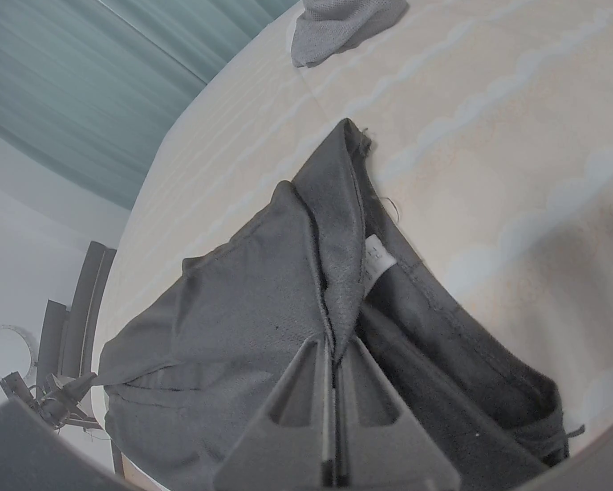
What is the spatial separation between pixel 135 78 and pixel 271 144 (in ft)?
5.514

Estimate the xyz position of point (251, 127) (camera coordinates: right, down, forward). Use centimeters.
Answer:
(-7.9, -16.0, 29.0)

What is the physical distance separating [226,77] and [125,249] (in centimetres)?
67.6

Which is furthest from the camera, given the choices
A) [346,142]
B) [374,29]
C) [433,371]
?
[374,29]

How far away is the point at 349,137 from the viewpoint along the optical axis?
0.127m

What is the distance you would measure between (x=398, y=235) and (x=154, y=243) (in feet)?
1.461

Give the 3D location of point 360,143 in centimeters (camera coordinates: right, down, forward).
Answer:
(3.3, -6.2, 13.0)

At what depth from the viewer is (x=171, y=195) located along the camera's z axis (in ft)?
1.436

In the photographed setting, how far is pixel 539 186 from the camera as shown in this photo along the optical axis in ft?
0.232

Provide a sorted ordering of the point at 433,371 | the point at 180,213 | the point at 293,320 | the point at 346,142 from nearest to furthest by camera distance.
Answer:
the point at 433,371 < the point at 293,320 < the point at 346,142 < the point at 180,213

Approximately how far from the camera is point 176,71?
43.70 inches

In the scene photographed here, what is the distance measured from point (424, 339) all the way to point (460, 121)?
0.390 feet

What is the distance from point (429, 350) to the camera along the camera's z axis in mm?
82

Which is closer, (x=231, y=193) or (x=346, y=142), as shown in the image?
(x=346, y=142)

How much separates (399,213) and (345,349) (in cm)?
7.4

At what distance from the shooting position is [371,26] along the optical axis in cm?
18.0

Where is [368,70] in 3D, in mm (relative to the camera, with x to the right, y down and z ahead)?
(56, -161, 172)

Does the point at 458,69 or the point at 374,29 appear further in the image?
the point at 374,29

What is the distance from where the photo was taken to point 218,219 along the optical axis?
245mm

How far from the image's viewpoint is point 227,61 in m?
1.120

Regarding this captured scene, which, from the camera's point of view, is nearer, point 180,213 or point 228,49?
point 180,213

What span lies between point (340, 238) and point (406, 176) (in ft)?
0.179

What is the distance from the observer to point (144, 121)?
1355 millimetres
